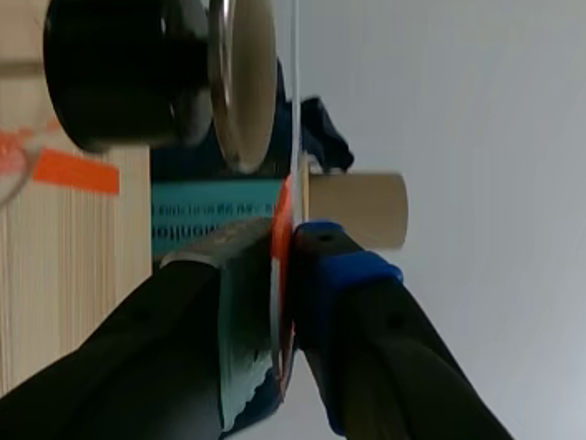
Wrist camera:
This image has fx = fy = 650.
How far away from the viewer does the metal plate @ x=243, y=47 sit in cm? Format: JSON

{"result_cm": 13.5}

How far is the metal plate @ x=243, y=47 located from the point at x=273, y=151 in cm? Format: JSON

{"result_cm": 45.7}

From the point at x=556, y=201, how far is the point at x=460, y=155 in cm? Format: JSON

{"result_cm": 21.2}

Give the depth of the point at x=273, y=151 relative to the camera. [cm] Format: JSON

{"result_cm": 59.2}

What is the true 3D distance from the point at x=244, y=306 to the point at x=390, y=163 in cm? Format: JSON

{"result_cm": 102.6}

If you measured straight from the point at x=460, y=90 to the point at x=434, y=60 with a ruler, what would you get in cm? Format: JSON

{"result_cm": 6.9}

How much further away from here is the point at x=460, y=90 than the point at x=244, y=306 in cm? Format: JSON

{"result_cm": 89.2}

